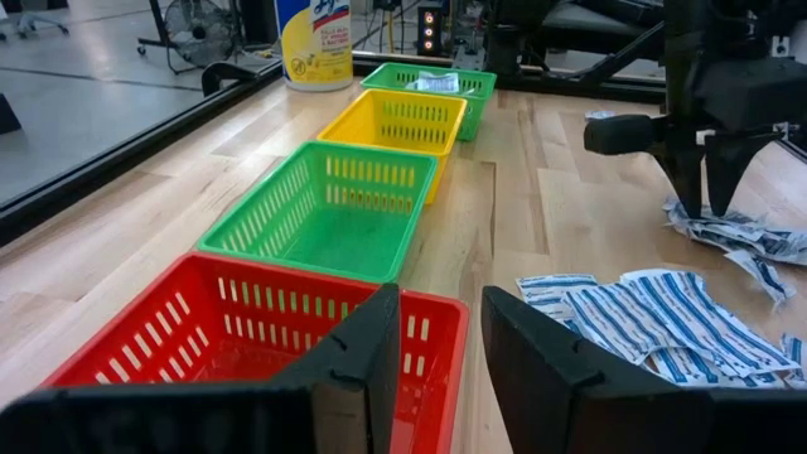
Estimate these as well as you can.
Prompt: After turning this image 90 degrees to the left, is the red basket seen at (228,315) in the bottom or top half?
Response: Bottom

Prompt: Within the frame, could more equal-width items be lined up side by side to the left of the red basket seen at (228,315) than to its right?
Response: No

